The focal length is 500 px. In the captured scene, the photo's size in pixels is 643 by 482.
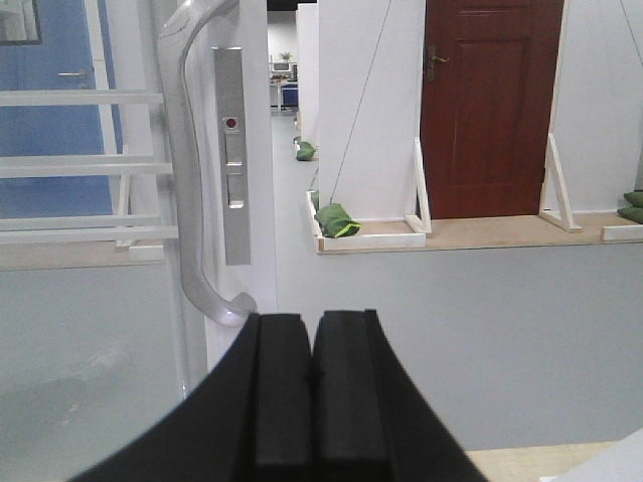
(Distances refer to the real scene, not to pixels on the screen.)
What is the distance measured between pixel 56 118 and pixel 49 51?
0.274ft

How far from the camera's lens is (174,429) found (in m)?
0.076

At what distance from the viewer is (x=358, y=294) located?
2.228m

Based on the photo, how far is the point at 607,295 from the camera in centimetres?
216.4

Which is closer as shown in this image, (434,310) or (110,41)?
(110,41)

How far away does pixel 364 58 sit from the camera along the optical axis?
2.634m

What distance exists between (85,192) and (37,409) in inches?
55.20

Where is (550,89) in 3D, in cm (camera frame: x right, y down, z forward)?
(127.7, -84.9, 278.2)

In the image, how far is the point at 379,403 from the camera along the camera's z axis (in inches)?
3.38

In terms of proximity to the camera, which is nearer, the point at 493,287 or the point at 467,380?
the point at 467,380

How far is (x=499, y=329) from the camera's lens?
6.328ft

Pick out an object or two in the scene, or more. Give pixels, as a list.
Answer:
- red door [488, 101]

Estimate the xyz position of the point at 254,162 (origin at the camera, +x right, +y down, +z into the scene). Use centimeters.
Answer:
(-6.9, -7.9, 49.6)

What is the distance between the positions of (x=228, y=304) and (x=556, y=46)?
2.809 m

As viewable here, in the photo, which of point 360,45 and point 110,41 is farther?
point 360,45

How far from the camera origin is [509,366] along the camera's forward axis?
1.705 metres

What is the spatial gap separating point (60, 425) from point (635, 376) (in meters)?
1.806

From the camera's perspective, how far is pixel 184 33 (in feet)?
1.306
